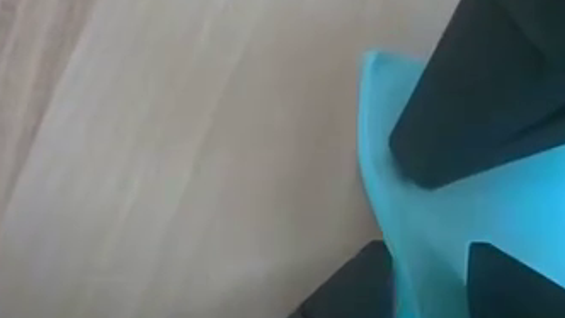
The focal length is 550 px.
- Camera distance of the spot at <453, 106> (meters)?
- The spot at <453, 106> appears at a camera distance of 0.096 m.
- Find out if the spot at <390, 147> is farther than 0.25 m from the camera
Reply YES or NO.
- NO
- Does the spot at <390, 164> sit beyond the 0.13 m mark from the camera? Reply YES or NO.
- NO
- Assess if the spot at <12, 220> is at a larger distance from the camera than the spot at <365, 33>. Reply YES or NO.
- NO
